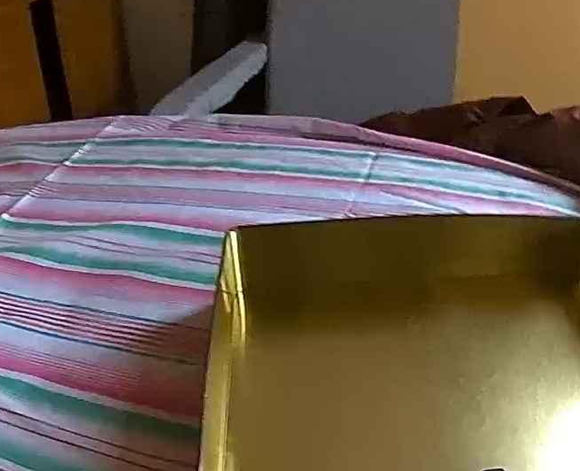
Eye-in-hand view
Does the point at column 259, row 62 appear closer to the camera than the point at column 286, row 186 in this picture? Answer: No
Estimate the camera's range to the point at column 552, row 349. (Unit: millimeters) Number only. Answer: 325
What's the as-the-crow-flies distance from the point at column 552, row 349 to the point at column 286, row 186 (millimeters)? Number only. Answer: 287
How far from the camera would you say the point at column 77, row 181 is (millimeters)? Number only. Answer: 551
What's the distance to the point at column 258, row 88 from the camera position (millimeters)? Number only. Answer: 1130
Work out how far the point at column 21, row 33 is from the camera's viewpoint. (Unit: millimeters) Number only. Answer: 1030
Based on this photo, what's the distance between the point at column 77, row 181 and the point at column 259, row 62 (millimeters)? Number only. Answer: 604
